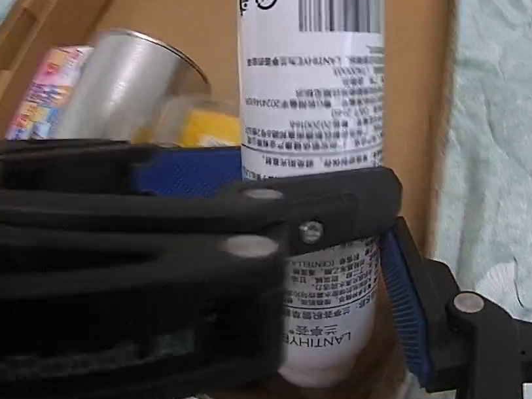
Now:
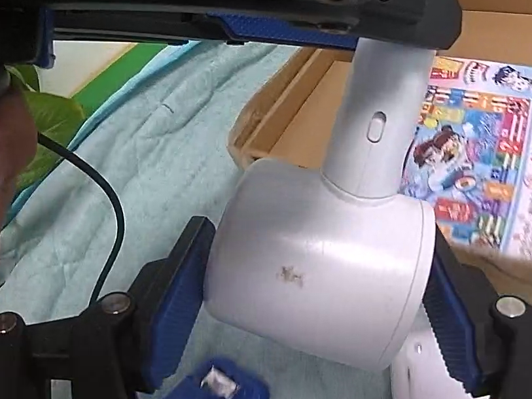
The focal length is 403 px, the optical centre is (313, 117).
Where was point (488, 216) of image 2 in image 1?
hidden
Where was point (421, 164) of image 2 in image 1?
hidden
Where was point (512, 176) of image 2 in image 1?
hidden
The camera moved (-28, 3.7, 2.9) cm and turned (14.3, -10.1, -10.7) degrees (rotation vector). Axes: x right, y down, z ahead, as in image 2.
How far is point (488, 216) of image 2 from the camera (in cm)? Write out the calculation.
Same point in image 1: hidden, so can't triangulate
Estimated depth ≈ 21.7 cm
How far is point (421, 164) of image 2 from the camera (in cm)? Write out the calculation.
Same point in image 1: hidden, so can't triangulate
Estimated depth ≈ 26.3 cm
